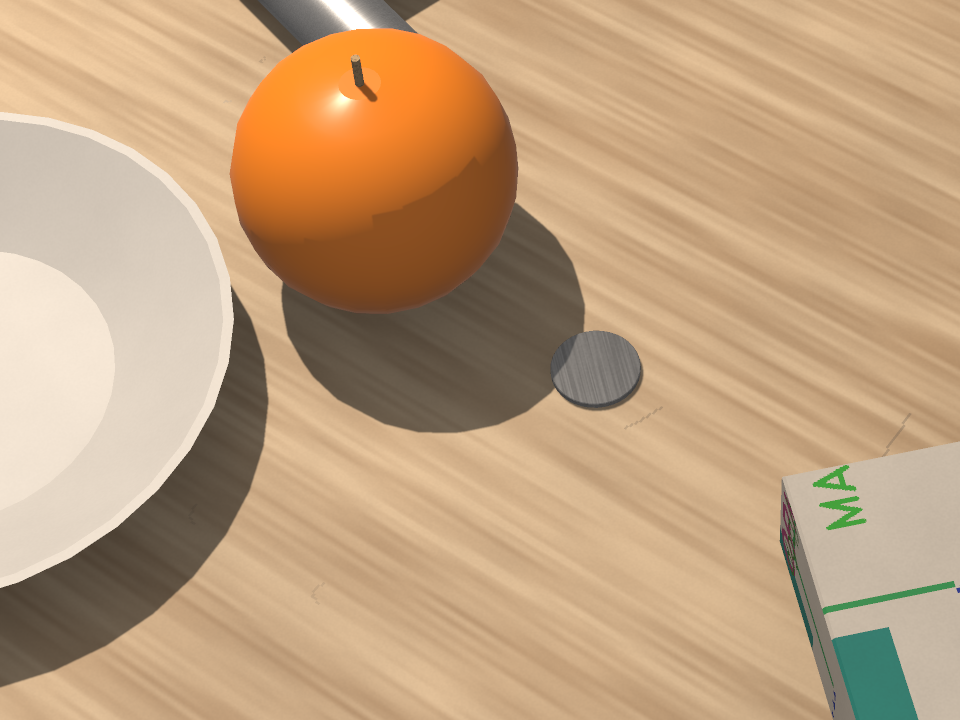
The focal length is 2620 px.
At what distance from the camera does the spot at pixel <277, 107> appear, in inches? 27.9
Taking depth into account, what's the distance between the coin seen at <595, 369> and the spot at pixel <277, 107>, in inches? 4.5
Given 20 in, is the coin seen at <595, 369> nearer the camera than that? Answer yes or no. No.
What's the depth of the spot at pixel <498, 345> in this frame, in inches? 29.3
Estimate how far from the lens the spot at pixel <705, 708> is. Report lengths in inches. 26.5
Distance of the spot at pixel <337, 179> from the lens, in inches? 27.4
